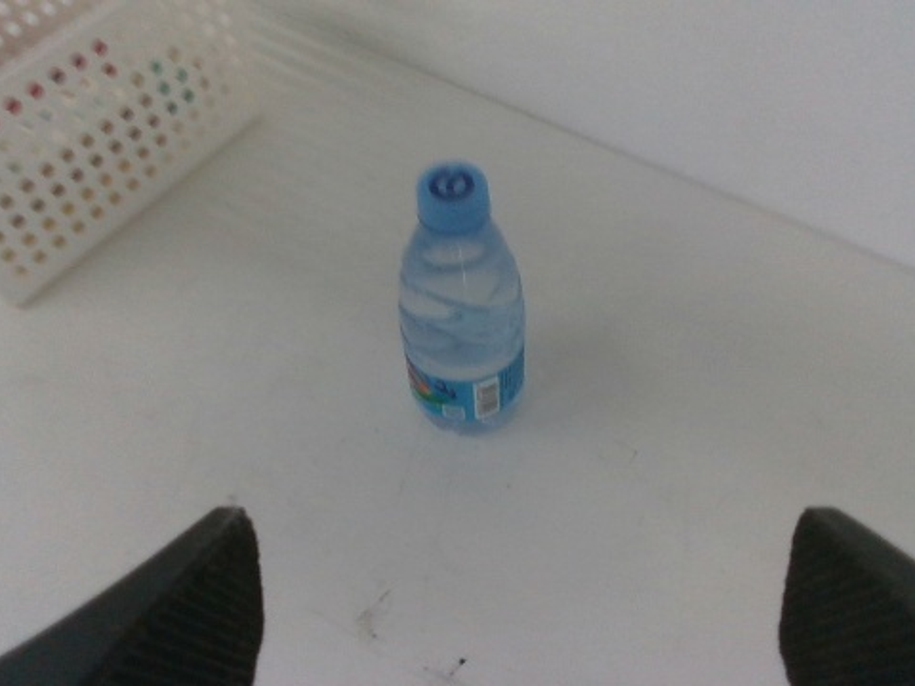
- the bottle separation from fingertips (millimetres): 275
